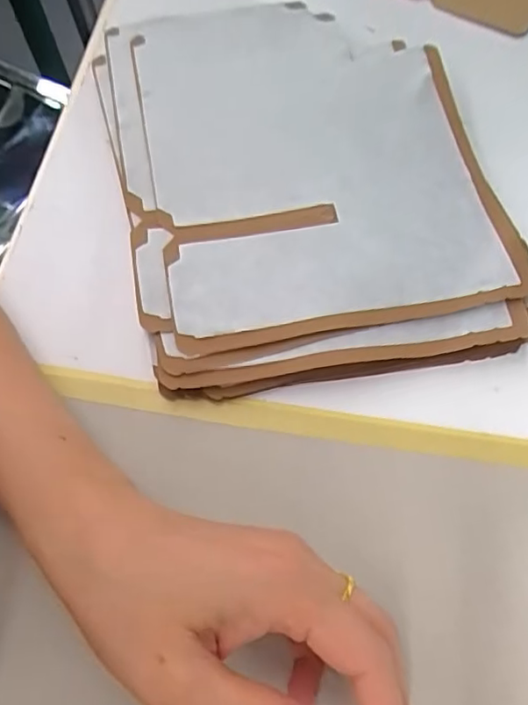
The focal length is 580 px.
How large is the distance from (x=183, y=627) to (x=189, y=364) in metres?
0.134

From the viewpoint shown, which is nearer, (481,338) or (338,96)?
(481,338)

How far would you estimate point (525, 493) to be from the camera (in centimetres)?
27.7

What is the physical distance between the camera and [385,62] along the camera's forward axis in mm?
386

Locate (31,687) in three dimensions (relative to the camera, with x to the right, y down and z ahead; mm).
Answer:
(-96, 138, 235)

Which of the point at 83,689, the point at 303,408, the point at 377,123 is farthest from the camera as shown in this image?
the point at 377,123

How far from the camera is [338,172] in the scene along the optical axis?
0.345 meters

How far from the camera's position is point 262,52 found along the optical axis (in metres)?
0.393

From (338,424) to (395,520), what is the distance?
0.053 meters

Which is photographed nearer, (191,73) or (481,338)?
(481,338)

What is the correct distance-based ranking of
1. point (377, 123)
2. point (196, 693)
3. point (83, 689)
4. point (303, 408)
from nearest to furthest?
point (196, 693) < point (83, 689) < point (303, 408) < point (377, 123)

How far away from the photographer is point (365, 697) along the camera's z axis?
19.2 centimetres

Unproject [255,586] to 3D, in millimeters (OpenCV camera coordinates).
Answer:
(-3, 78, 190)

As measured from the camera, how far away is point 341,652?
19.0 centimetres

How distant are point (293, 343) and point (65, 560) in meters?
0.150

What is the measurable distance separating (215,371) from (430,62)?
24.6 centimetres

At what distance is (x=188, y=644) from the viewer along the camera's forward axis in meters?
0.184

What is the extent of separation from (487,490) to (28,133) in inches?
26.99

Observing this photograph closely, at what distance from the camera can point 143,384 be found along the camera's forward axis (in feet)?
0.974

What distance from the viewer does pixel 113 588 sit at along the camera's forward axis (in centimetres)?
18.8

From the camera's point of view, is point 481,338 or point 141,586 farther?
point 481,338

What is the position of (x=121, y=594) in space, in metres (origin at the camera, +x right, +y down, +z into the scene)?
(-0.046, 0.079, 0.187)
